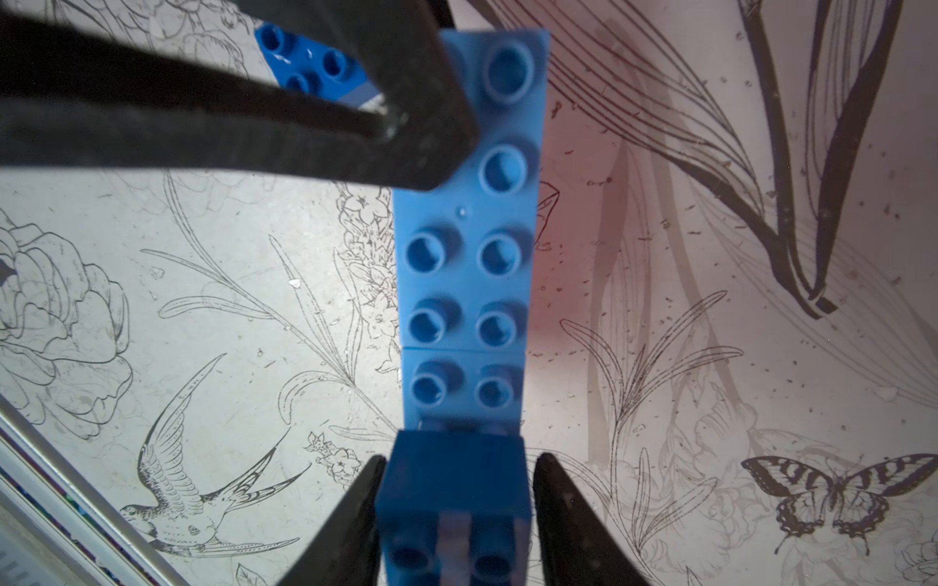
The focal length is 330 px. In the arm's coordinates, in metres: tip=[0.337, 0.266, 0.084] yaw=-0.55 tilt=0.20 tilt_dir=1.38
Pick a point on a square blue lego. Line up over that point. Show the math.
Square blue lego: at (454, 483)
Spot straight below the gripper: (463, 474)
Offset right in the image ≈ -0.001 m
Offset up in the image ≈ 0.018 m (measured in the arm's xy plane; from this camera angle, the point appears below the landing spot)
Image right, in the arm's axes = (cos(yaw), sin(yaw)) = (cos(-0.55), sin(-0.55)) = (0.853, -0.523)
Image up, in the arm's axes = (-sin(yaw), cos(yaw)) = (0.523, 0.853)
Move = offset right * image right + offset up * image up = -0.001 * (0.853, -0.523) + 0.018 * (0.523, 0.853) = (0.009, 0.016) m
New position = tip + move = (0.337, 0.266) + (0.009, 0.016) = (0.346, 0.282) m
Distance to move = sqrt(0.009^2 + 0.016^2) = 0.018 m
Lined up before moving (within 0.02 m)? 0.018 < 0.02, so yes
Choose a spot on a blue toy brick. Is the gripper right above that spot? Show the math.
Blue toy brick: at (466, 283)
Spot straight below the gripper: (463, 474)
Offset right in the image ≈ 0.001 m
Offset up in the image ≈ 0.054 m
Image right, in the arm's axes = (cos(yaw), sin(yaw)) = (cos(-0.55), sin(-0.55)) = (0.853, -0.523)
Image up, in the arm's axes = (-sin(yaw), cos(yaw)) = (0.523, 0.853)
Move = offset right * image right + offset up * image up = 0.001 * (0.853, -0.523) + 0.054 * (0.523, 0.853) = (0.029, 0.046) m
New position = tip + move = (0.337, 0.266) + (0.029, 0.046) = (0.366, 0.312) m
Distance to move = sqrt(0.029^2 + 0.046^2) = 0.054 m
Lined up (within 0.02 m)? 0.054 >= 0.02, so no
